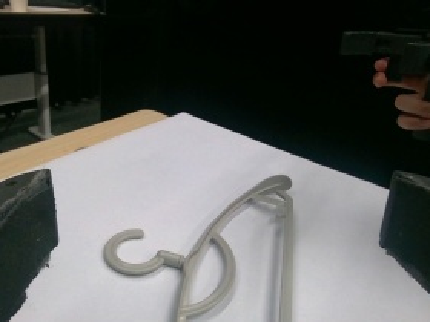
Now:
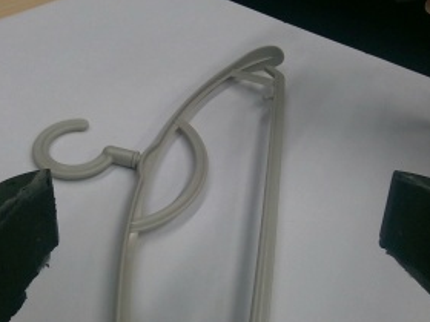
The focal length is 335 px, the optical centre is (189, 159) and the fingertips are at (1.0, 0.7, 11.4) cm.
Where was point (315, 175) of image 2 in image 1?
[321, 278]
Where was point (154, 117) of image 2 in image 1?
[193, 229]
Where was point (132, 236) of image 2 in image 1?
[181, 320]
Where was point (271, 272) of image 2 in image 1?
out of view
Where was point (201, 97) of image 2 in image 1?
[228, 214]
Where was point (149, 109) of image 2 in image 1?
[189, 223]
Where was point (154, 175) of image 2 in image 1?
[195, 274]
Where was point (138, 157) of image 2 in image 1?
[183, 259]
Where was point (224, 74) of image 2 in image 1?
[246, 196]
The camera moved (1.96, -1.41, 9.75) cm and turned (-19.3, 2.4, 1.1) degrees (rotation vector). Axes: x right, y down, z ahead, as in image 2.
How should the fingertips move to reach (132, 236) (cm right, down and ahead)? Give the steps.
Same point in image 1: (181, 320)
Lens distortion: small
Corrected for the turn = (181, 320) rotated by (19.3, -2.4, -1.1) degrees = (170, 197)
Disparity in y = 197 − 236 = -39 px
Pixels from centre = 197 − 159 = 38 px
Depth = (focal length × move down − pixels from centre × move ahead) ÷ disparity = (335 × (-1.41) − 38 × 9.75) ÷ (-39) = (-472.35 − 370.5) ÷ (-39) = -842.85 ÷ (-39) = 21.6 cm
Right of the camera = (x − centre x) × depth ÷ focal length = (132 − 189) × 21.6 ÷ 335 = -3.7 cm
Down from the camera = (y − centre y) × depth ÷ focal length = (236 − 159) × 21.6 ÷ 335 = 5.0 cm
Offset = (right, down, depth) − fingertips = (-3.7, 5.0, 21.6) − (1.0, 0.7, 11.4) = (-4.7, 4.3, 10.2) cm
Is that point where the fingertips would close? no
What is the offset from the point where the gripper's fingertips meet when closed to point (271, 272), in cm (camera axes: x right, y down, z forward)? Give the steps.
Same point in image 1: out of view, so can't triangulate
Depth ≈ 22.0 cm
Right of the camera = (x − centre x) × depth ÷ focal length = (271 − 189) × 22.0 ÷ 335 = 5.4 cm
Down from the camera = (y − centre y) × depth ÷ focal length = (272 − 159) × 22.0 ÷ 335 = 7.4 cm
Offset = (right, down, depth) − fingertips = (5.4, 7.4, 22.0) − (1.0, 0.7, 11.4) = (4.4, 6.7, 10.6) cm
Is that point where the fingertips would close? no
